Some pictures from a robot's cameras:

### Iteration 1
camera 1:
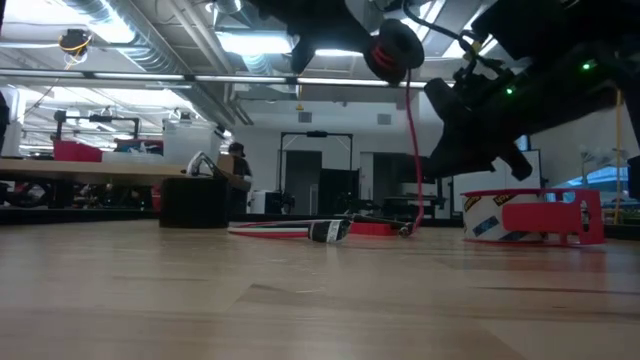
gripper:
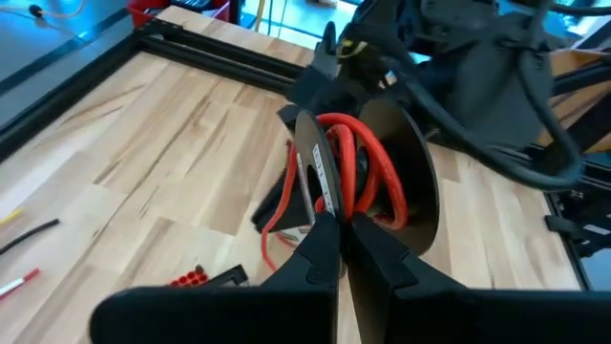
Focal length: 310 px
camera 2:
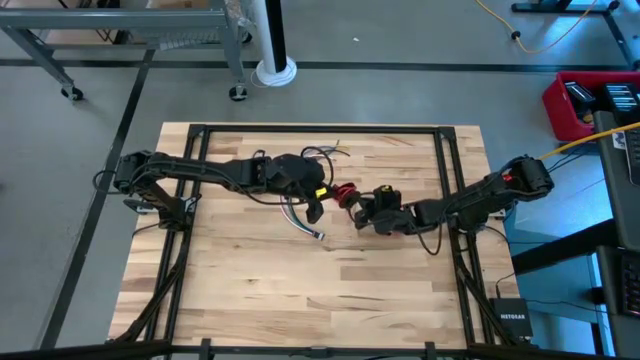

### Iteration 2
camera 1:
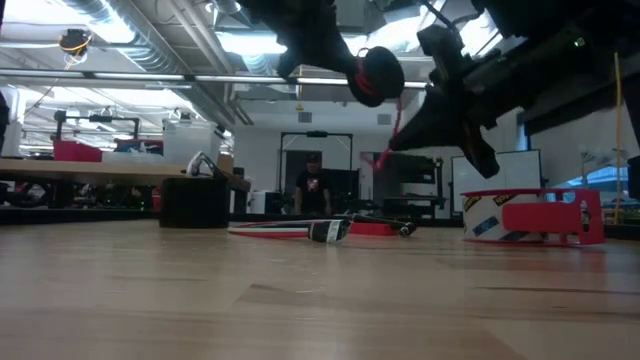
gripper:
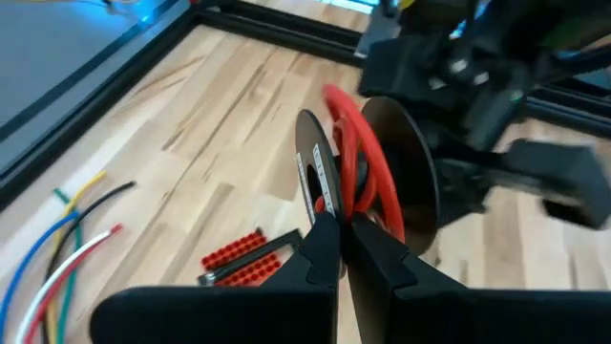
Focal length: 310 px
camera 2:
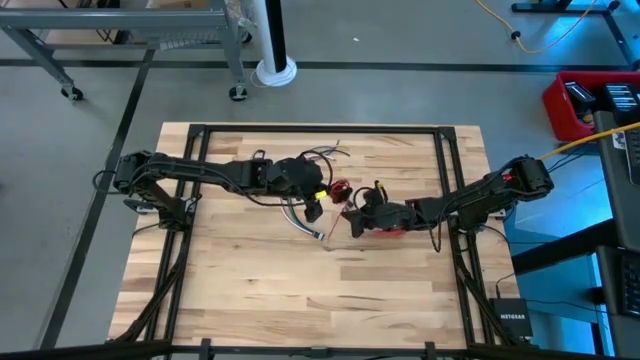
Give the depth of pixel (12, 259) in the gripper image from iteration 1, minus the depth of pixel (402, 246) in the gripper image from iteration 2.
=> 0.209 metres
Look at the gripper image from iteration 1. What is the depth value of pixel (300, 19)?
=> 2.616 metres
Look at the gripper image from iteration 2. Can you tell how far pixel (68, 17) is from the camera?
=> 1.724 metres
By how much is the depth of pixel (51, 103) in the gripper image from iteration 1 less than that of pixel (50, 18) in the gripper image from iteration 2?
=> 1.326 metres
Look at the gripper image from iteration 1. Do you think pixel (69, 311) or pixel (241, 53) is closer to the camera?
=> pixel (69, 311)
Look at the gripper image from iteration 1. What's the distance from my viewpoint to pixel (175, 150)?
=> 0.407 metres
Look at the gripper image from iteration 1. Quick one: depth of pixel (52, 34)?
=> 1.886 metres
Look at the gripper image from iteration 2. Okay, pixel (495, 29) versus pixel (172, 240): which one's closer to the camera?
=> pixel (495, 29)
